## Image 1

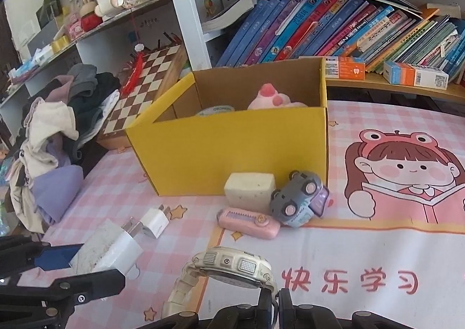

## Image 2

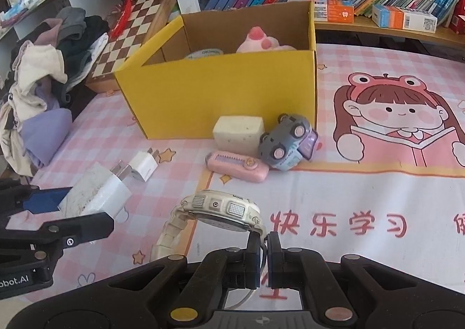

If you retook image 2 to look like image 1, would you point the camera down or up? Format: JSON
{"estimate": "up"}
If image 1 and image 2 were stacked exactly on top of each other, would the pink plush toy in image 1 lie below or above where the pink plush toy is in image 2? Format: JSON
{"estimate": "below"}
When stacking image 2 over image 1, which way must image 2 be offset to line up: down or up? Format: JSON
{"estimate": "down"}
